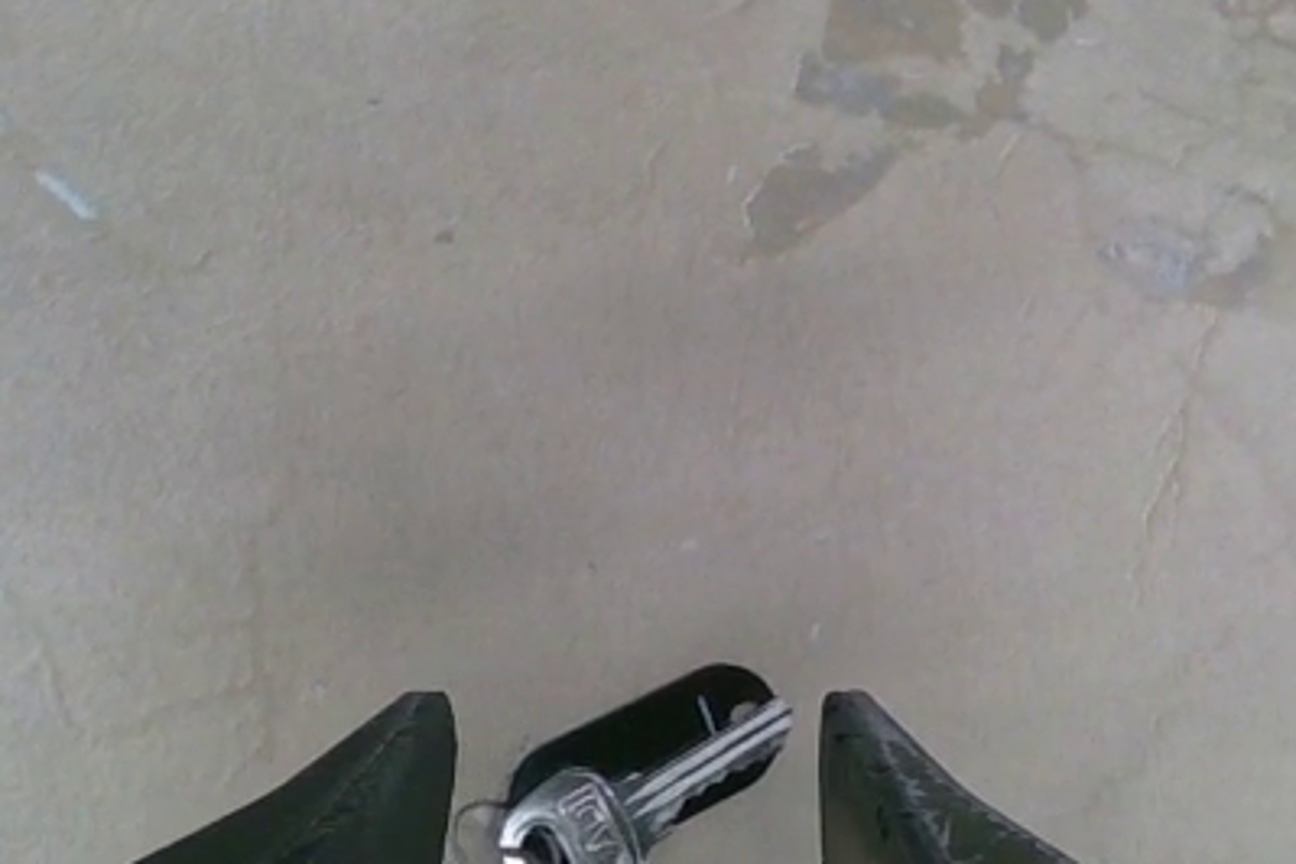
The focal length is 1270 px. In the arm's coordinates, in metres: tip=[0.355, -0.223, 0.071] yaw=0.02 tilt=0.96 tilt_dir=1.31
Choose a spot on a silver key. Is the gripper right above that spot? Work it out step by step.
Silver key: at (599, 823)
Spot straight below the gripper: (519, 688)
Gap right in the image ≈ 0.014 m
Gap up in the image ≈ -0.021 m
Image right, in the arm's axes = (cos(yaw), sin(yaw)) = (cos(0.02), sin(0.02)) = (1.000, 0.020)
Image up, in the arm's axes = (-sin(yaw), cos(yaw)) = (-0.020, 1.000)
Move = gap right × image right + gap up × image up = 0.014 × (1.000, 0.020) + (-0.021) × (-0.020, 1.000) = (0.014, -0.021) m
Goal = tip + move = (0.355, -0.223) + (0.014, -0.021) = (0.369, -0.244) m
Length of the move = √(0.014² + (-0.021)²) = 0.025 m
Lined up (within 0.02 m)? 0.025 ≥ 0.02, so no
